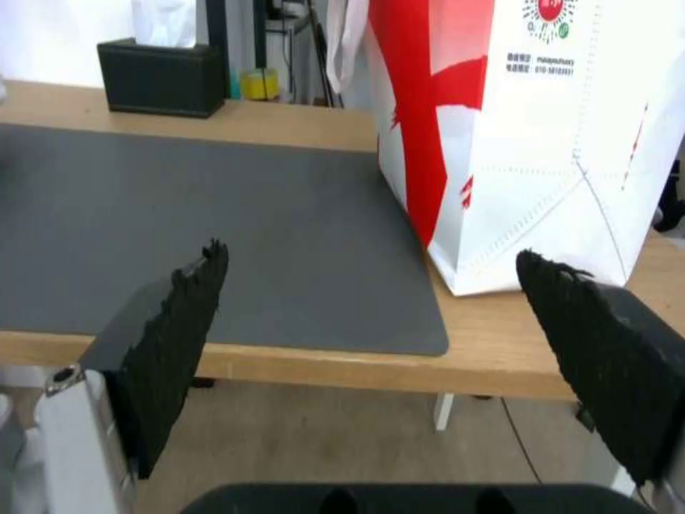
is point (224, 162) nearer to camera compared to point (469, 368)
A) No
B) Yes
A) No
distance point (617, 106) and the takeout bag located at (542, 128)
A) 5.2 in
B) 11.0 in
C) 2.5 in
C) 2.5 in
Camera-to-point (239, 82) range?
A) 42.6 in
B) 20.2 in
A) 42.6 in
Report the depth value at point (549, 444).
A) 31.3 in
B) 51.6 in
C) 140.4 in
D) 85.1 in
B) 51.6 in
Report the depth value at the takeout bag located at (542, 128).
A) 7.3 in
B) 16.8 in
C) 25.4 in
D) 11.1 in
D) 11.1 in
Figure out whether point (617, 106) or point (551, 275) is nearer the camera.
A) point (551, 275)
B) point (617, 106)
A) point (551, 275)
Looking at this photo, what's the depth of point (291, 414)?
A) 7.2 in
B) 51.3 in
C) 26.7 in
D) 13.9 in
B) 51.3 in
